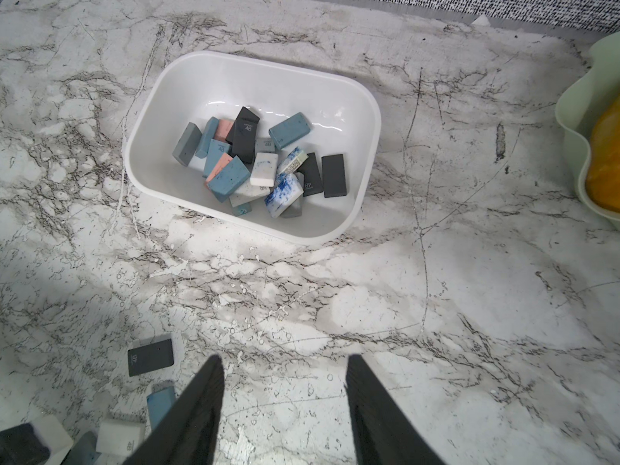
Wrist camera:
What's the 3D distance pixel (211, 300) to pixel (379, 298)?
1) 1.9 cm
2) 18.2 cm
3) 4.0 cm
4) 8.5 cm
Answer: 2
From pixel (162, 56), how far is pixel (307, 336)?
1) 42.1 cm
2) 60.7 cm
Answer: 1
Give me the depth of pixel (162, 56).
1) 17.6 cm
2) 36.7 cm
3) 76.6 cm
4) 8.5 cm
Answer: 2
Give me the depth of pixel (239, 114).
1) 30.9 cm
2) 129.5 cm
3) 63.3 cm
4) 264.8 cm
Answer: 1
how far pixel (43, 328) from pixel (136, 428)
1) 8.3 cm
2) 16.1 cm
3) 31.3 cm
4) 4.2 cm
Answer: 2
